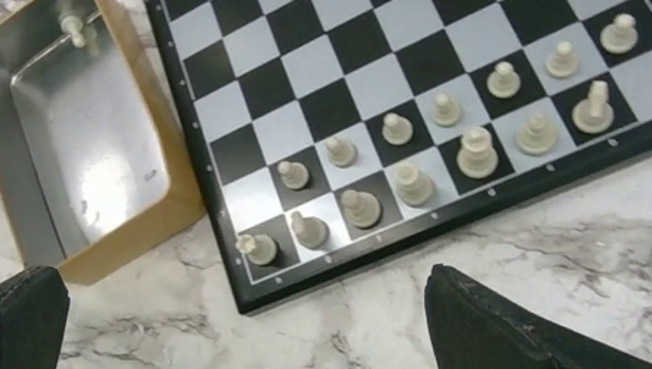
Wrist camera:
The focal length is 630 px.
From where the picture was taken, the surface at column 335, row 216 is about 35.9 cm away.
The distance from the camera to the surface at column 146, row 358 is 38.9 cm.
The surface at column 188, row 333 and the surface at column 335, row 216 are 12.1 cm apart.
